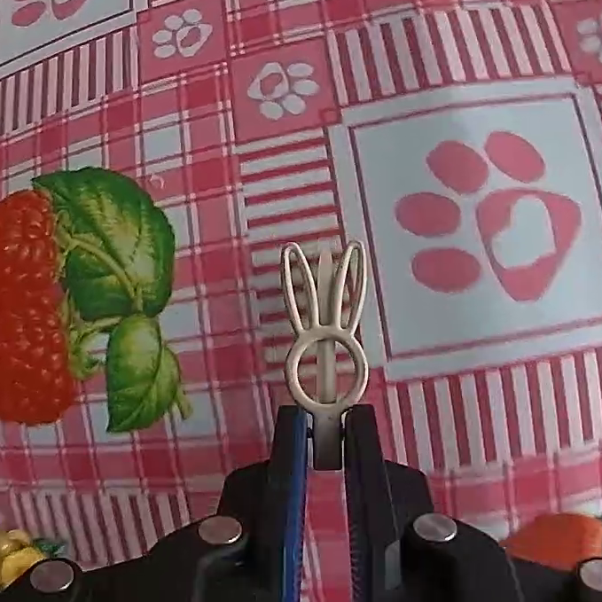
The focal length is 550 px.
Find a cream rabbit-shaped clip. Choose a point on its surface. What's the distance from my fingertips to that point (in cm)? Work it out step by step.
Where the fingertips would meet: at (325, 437), depth ≈ 12.9 cm
Cream rabbit-shaped clip: at (337, 287), depth ≈ 12.9 cm
Forward = object depth - fingertip depth = 12.9 - 12.9 = 0.0 cm
Right of the fingertips ≈ 0.3 cm
Down from the fingertips ≈ -3.6 cm
Straight-line distance = √(forward² + right² + down²) = √(0.0² + 0.3² + (-3.6)²) = 3.6 cm
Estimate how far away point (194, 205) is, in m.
0.148
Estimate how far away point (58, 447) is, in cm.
14.9
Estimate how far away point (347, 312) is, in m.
0.133
